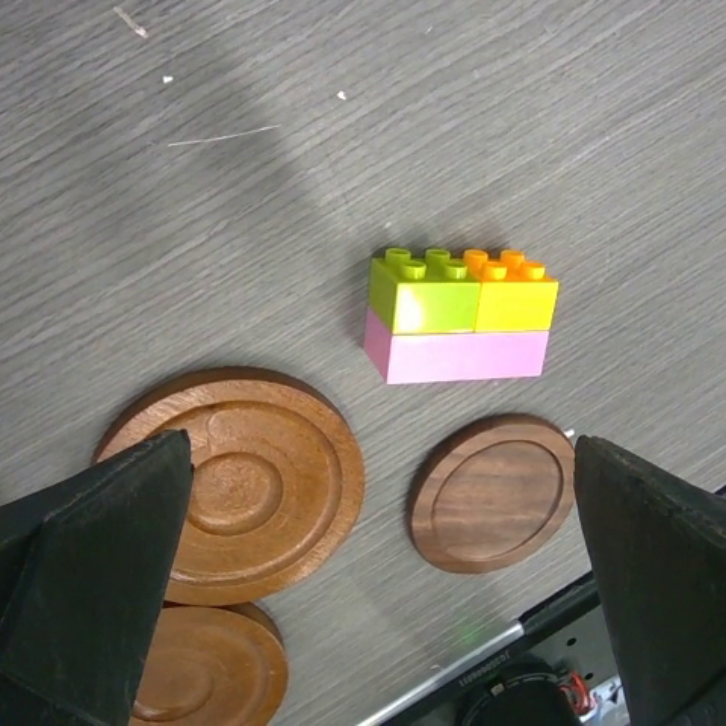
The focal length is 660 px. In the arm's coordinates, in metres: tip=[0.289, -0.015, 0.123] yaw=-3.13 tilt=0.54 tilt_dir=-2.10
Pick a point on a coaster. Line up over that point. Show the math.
Coaster: at (277, 487)
Spot straight below the gripper: (296, 301)
Gap right in the picture ≈ -0.013 m
Gap up in the picture ≈ -0.079 m
Picture right, in the arm's axes = (cos(yaw), sin(yaw)) = (cos(-3.13), sin(-3.13)) = (-1.000, -0.012)
Picture up, in the arm's axes = (-sin(yaw), cos(yaw)) = (0.012, -1.000)
Move = gap right × picture right + gap up × picture up = -0.013 × (-1.000, -0.012) + (-0.079) × (0.012, -1.000) = (0.012, 0.079) m
Target = tip + move = (0.289, -0.015) + (0.012, 0.079) = (0.301, 0.064) m
Length of the move = √(0.012² + 0.079²) = 0.080 m
Lined up before the move (within 0.02 m)? 0.080 ≥ 0.02, so no
